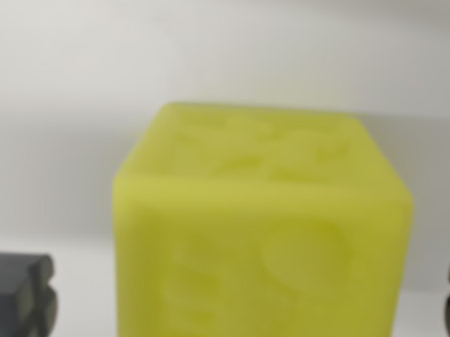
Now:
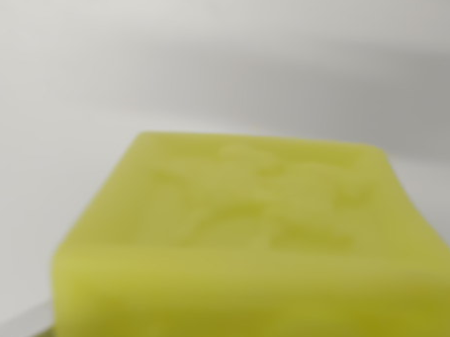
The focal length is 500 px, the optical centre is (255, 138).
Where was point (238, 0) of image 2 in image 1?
[216, 12]
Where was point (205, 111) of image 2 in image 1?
hidden
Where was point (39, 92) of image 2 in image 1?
out of view
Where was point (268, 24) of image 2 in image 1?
[274, 57]
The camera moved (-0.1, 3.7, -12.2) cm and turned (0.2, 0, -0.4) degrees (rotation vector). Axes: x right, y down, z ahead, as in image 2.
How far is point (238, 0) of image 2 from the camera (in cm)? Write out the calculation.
Match in image 1: (216, 12)
Lens distortion: small
With the camera's turn undone = (216, 12) rotated by (-0.2, 0, 0.4) degrees = (217, 14)
Shift in x = 217 − 238 = -21 px
Pixels from centre = 217 − 255 = -38 px
Depth = (focal length × move right − pixels from centre × move ahead) / shift = (500 × (-0.1) − (-38) × (-12.2)) / (-21) = (-50 − 463.6) / (-21) = -513.6 / (-21) = 24.5 cm
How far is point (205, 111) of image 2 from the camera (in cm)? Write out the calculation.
Match in image 1: hidden, so can't triangulate
Depth by eye ≈ 26.4 cm
